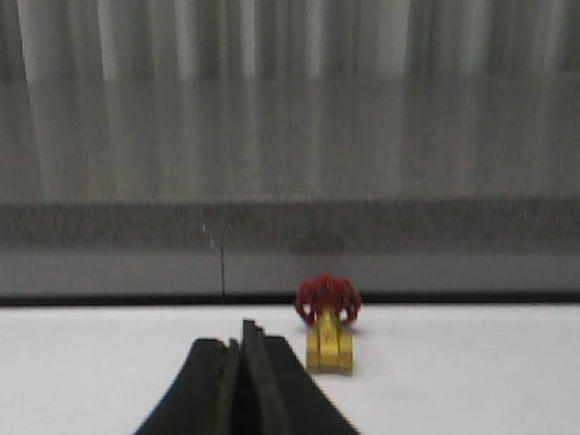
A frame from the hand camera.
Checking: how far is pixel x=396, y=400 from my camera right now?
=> 46.7 cm
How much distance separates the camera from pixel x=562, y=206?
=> 56.1 cm
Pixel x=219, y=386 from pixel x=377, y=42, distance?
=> 100.1 cm
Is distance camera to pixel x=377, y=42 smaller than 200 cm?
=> Yep
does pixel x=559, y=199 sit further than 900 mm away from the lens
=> Nope
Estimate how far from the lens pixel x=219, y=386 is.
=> 10.2 cm
